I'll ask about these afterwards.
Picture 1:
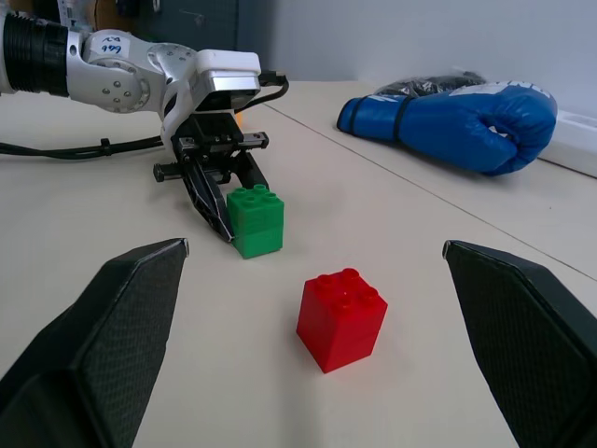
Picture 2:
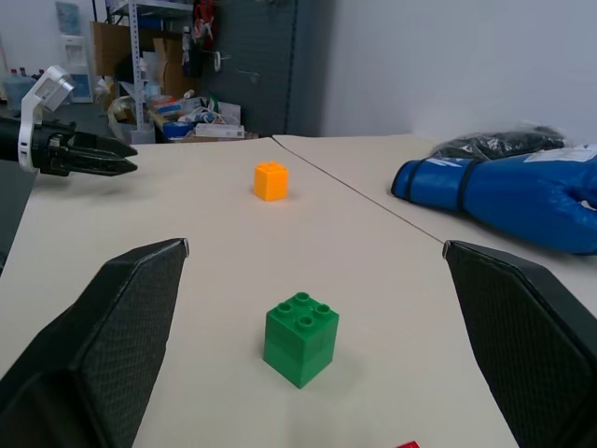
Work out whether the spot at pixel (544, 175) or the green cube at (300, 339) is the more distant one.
The spot at pixel (544, 175).

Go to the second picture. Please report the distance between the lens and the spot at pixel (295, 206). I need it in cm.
Approx. 45.4 cm.

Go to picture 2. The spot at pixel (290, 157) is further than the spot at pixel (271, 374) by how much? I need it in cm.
Approx. 41.7 cm.

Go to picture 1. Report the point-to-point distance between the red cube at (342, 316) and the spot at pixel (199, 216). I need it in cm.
Approx. 17.3 cm.

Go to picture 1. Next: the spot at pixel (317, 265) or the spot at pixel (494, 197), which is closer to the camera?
The spot at pixel (317, 265).

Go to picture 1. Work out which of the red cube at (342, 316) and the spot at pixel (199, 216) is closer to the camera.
The red cube at (342, 316).

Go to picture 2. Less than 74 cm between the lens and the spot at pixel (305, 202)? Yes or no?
Yes.

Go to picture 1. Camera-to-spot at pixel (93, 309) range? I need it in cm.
Approx. 6.1 cm.

